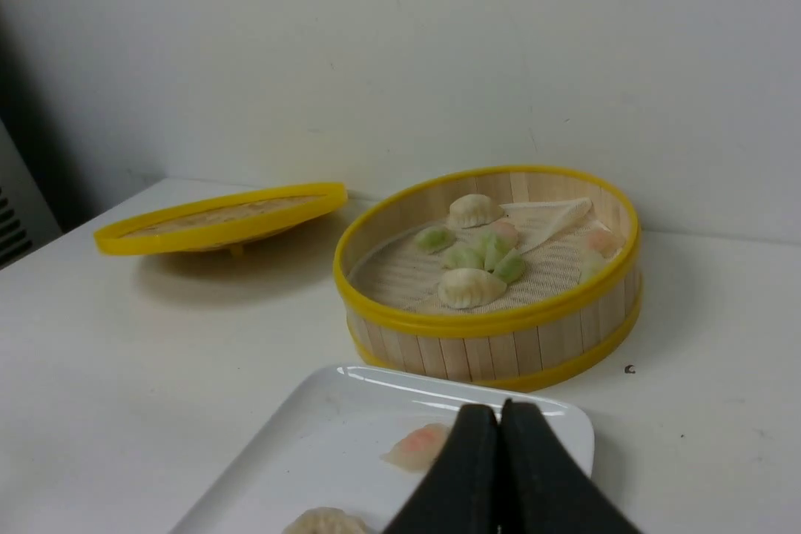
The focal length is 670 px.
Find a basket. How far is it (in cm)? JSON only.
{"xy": [515, 349], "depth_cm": 49.4}
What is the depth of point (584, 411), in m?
0.483
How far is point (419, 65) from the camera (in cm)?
68.6
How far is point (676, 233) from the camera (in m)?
0.663
